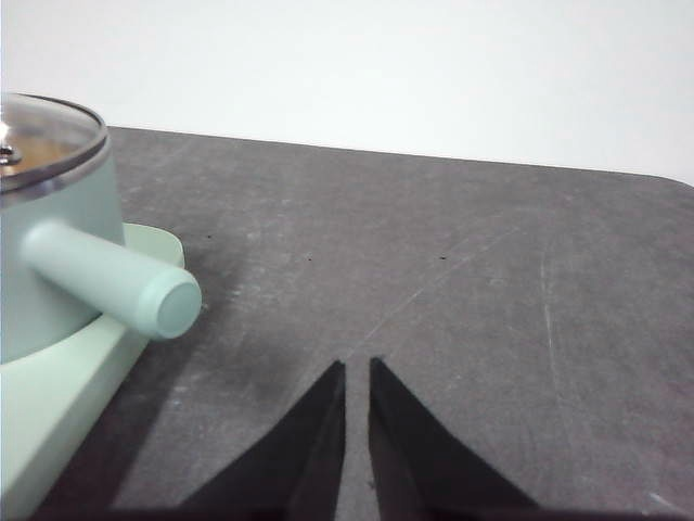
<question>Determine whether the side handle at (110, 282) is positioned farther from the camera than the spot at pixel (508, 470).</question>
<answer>Nope</answer>
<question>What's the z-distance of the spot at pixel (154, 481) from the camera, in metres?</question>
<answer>Somewhere near 0.253 metres.</answer>
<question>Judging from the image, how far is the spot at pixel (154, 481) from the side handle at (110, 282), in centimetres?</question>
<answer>It comes to 11.6 centimetres.</answer>
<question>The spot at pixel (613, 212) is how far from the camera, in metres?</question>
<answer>Close to 0.594 metres.</answer>
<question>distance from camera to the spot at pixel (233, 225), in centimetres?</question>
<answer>It's about 49.4 centimetres away.</answer>
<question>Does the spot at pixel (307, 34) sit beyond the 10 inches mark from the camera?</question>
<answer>Yep</answer>
